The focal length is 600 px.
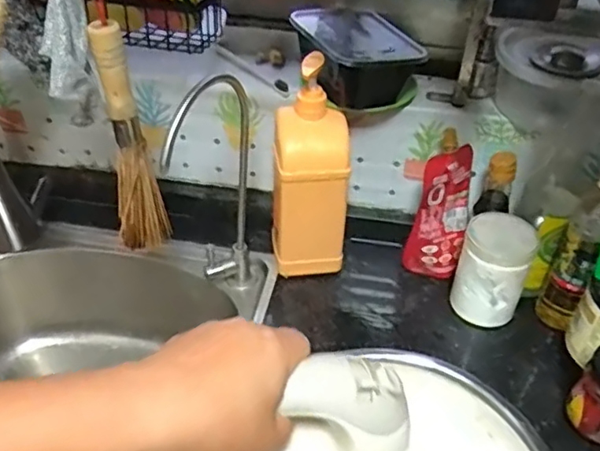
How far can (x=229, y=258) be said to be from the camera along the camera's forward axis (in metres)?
0.794

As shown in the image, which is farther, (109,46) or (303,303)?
(303,303)

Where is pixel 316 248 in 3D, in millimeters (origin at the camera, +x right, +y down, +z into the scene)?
(21, 30, 779)

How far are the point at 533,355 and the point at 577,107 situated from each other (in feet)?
0.965

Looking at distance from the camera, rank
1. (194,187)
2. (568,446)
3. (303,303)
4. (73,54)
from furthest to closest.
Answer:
(194,187) → (303,303) → (568,446) → (73,54)

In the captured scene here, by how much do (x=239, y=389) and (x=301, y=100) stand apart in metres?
0.459

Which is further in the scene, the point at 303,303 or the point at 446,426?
the point at 303,303

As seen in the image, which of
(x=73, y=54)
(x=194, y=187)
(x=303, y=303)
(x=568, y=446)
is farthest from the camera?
(x=194, y=187)

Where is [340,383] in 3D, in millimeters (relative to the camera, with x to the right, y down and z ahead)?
(24, 92, 346)

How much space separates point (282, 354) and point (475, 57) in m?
0.539

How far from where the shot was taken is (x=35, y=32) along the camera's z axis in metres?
0.562

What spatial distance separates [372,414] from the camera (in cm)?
34.9

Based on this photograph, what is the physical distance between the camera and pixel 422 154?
0.782m

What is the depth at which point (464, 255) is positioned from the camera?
28.40 inches

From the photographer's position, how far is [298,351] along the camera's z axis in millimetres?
348

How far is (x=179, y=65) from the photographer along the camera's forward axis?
79.0 cm

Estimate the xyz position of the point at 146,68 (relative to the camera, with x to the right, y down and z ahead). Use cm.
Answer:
(-19.9, -20.3, 77.4)

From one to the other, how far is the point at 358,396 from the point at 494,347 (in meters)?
0.432

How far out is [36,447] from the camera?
0.256m

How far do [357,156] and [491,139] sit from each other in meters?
0.171

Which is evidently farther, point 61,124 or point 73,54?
point 61,124

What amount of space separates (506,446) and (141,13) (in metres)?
0.580

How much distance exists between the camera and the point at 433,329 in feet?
2.431
